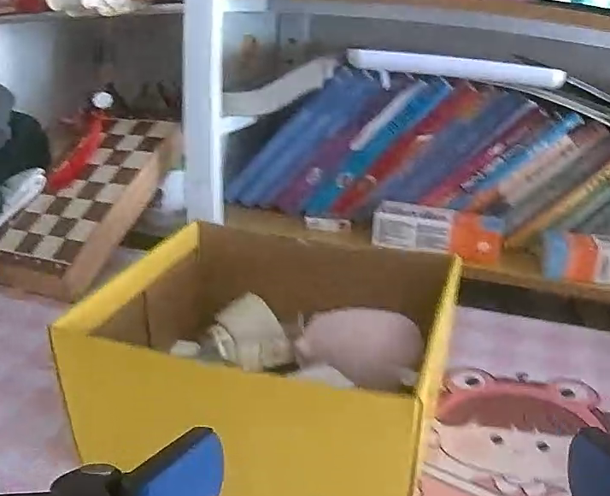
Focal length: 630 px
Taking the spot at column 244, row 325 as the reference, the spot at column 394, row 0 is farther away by 10.7 cm.
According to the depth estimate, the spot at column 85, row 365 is 38.5 cm from the camera.
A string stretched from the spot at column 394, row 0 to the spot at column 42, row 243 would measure 46.5 cm.
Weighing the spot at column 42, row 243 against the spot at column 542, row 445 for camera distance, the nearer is the spot at column 542, row 445.
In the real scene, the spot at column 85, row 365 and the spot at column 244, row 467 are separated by 11.9 cm, point to point.
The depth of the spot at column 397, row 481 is 34.4 cm.
